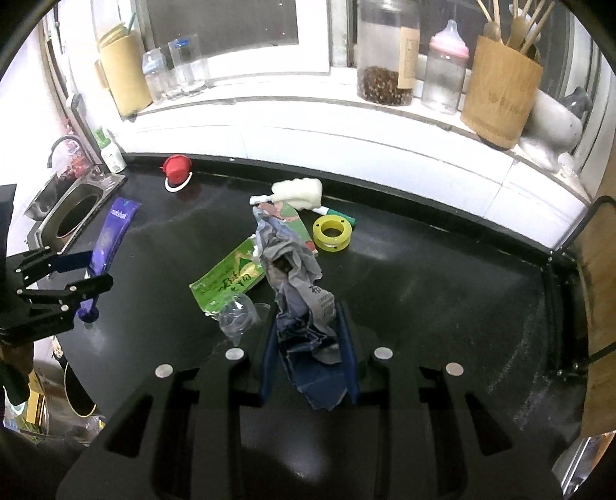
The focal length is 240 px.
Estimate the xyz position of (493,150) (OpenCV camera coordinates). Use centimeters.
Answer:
(25.1, -13.9, 22.7)

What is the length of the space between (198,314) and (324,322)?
0.243 metres

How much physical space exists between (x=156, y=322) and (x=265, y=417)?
0.670 feet

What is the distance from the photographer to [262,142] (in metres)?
0.386

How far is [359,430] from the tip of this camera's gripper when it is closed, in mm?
184

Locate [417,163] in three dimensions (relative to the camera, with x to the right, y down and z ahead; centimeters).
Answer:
(15.9, -13.1, 30.5)

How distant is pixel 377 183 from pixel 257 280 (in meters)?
0.242

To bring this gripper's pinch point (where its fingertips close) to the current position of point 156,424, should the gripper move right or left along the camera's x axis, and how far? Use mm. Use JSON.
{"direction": "left", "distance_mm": 44}

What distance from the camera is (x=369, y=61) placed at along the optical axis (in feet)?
0.764

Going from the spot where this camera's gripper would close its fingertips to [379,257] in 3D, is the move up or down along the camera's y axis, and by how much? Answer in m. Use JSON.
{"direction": "up", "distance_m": 0.028}

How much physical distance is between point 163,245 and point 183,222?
0.059 metres

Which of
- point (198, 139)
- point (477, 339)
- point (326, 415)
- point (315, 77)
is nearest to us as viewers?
point (326, 415)

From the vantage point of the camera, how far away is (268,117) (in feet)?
1.108

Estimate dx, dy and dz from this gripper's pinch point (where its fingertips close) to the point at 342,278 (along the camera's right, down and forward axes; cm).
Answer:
(4.3, -0.1, 18.6)

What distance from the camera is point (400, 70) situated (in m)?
0.215

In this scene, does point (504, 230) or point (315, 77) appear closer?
point (504, 230)

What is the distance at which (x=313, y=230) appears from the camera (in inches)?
13.40

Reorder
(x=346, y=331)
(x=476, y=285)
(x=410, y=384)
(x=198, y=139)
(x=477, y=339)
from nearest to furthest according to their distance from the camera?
(x=410, y=384), (x=346, y=331), (x=477, y=339), (x=476, y=285), (x=198, y=139)

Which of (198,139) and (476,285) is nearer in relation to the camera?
(476,285)

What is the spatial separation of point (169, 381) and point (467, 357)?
32.2 centimetres

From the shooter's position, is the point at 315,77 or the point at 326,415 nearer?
the point at 326,415

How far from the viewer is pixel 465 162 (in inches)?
10.44

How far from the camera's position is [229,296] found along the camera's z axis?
275mm

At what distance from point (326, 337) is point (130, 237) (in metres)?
0.470

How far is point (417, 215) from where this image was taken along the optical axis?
0.360 metres

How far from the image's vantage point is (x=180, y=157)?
0.438 m

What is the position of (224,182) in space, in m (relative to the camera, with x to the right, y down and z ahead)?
(-0.176, -0.143, 0.454)
